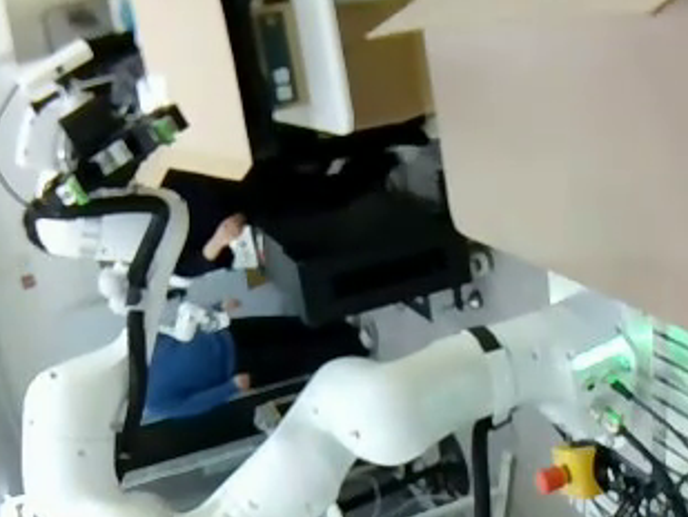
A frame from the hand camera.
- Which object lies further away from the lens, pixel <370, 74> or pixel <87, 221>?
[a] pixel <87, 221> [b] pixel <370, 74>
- [b] pixel <370, 74>
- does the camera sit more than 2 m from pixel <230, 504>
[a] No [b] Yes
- [a] No
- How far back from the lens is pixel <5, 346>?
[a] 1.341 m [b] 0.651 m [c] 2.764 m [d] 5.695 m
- [d] 5.695 m
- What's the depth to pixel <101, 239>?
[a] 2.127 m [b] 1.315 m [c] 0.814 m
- [c] 0.814 m
